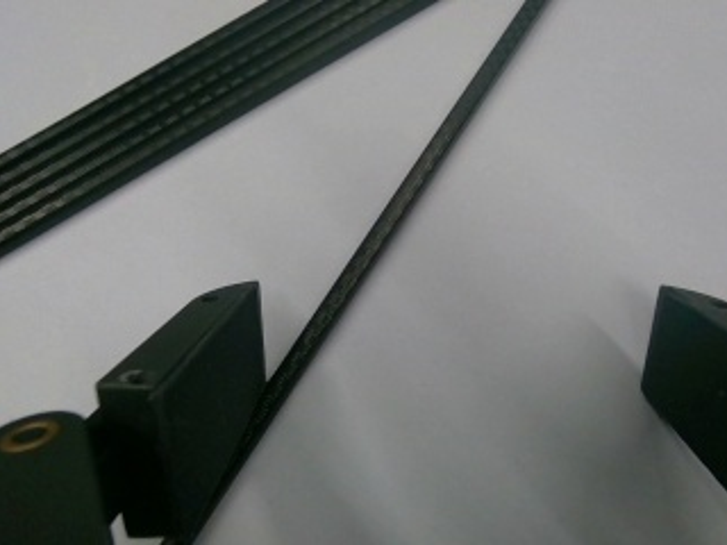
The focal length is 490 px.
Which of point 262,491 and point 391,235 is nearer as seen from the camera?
point 262,491

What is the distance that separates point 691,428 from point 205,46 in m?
0.146

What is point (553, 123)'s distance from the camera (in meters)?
0.126

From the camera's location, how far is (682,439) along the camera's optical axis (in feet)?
0.280

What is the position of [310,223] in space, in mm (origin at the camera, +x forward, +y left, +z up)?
(119, 12, 12)

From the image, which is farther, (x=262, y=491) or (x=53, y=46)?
(x=53, y=46)

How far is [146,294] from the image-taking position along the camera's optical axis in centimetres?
11.4

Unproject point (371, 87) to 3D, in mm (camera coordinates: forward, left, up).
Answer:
(135, -2, 51)

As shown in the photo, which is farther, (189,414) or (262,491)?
(262,491)

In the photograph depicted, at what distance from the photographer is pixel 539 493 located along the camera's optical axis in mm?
91

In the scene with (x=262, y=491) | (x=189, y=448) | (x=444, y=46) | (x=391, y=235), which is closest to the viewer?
(x=189, y=448)

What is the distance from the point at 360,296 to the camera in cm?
11.0

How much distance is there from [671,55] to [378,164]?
0.300 ft

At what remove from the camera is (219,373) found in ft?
0.250

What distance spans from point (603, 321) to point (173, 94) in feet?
0.397

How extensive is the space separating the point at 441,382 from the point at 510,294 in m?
0.025

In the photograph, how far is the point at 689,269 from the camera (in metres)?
0.107

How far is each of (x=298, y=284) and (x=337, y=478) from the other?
42mm

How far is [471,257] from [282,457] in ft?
0.192

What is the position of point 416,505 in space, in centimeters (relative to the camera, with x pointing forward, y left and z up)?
(9.2, -1.0, -4.4)

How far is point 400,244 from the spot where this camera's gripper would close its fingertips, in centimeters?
1.8

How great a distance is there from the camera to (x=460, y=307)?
10.7 cm

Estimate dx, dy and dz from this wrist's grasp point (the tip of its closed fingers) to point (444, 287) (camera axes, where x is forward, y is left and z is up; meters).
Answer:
(-0.001, 0.000, 0.005)

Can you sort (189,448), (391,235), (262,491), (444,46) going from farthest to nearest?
(444,46) > (391,235) > (262,491) > (189,448)

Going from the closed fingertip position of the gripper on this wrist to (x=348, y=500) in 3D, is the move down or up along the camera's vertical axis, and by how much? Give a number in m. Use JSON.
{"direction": "down", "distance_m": 0.035}

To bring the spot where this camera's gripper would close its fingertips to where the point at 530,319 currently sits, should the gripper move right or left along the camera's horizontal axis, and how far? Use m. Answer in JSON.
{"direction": "right", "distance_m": 0.018}

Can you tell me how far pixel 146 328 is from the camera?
111mm
